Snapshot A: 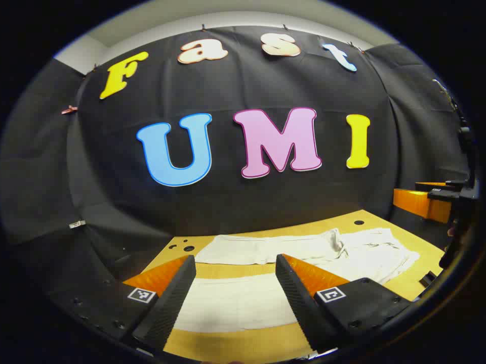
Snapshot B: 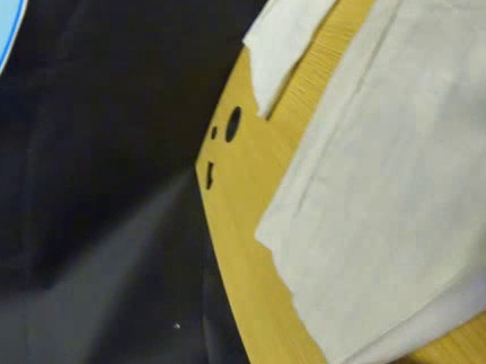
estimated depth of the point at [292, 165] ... 28cm
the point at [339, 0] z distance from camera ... 30cm
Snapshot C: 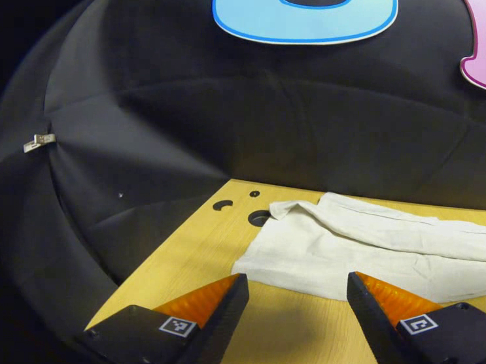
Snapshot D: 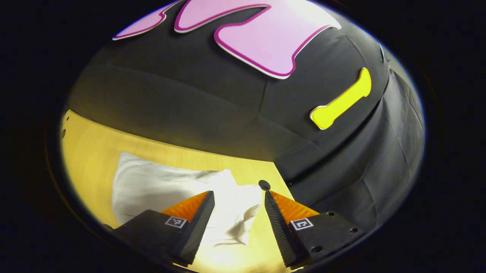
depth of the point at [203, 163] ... 35cm
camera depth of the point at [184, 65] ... 13cm
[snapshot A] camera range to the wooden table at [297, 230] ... 70cm
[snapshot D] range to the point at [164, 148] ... 29cm
